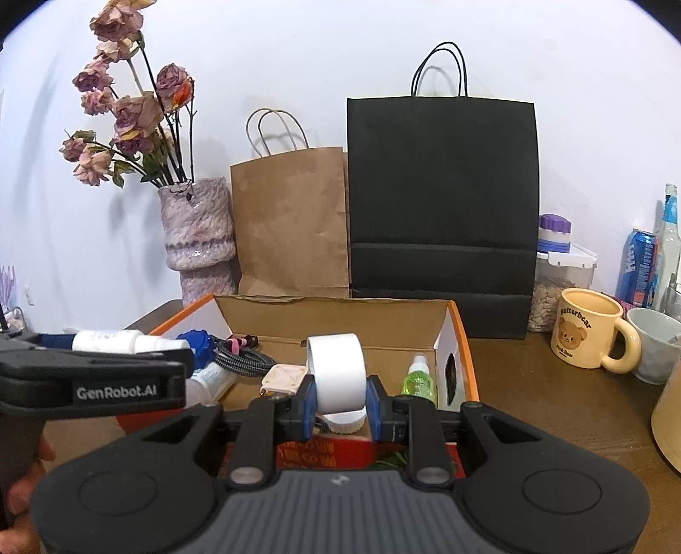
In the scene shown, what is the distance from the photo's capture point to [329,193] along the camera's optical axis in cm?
45.4

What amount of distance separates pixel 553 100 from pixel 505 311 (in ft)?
1.238

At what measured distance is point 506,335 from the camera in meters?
0.406

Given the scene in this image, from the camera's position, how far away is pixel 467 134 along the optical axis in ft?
1.089

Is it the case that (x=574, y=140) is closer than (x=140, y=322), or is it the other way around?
(x=574, y=140)

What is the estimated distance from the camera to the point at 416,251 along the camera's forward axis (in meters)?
0.403

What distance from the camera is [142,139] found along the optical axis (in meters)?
0.345

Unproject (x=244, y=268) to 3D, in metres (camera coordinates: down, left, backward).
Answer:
(-0.069, 0.177, -0.547)

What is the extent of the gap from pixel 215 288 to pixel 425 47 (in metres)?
0.553

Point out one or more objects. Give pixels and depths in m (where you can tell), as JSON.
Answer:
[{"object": "grey cup", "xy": [655, 350]}, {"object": "black paper bag", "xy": [442, 212], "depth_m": 0.377}, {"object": "green bottle", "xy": [419, 379], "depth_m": 0.287}, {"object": "seed jar", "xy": [558, 272], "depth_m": 0.368}, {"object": "beige cube", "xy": [283, 379], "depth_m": 0.296}, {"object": "yellow bear mug", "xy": [589, 335], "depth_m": 0.299}]

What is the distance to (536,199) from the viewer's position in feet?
1.092

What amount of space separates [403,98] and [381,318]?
0.290m

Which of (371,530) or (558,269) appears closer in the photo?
(371,530)

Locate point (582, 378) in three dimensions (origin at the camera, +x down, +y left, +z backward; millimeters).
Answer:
(87, -293, -298)

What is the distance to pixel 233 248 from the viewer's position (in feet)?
1.736

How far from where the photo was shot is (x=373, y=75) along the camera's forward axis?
0.415 m

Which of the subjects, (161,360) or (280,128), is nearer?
(161,360)

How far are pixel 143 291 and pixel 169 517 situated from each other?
0.829 m
